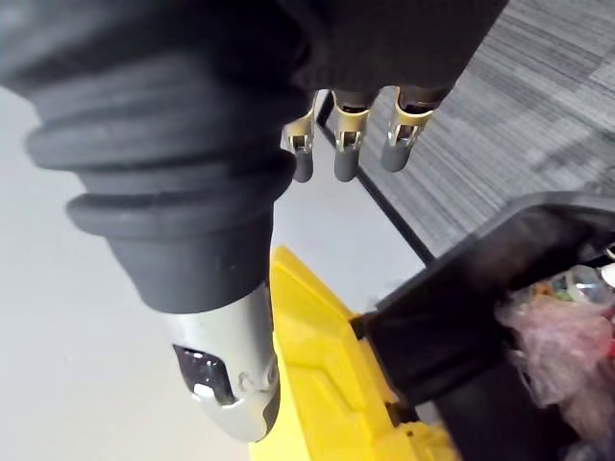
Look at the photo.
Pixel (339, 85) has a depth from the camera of 7 cm.
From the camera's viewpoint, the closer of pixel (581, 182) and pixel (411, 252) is pixel (581, 182).
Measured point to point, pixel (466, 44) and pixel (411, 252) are 78 cm apart.
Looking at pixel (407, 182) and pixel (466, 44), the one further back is pixel (407, 182).
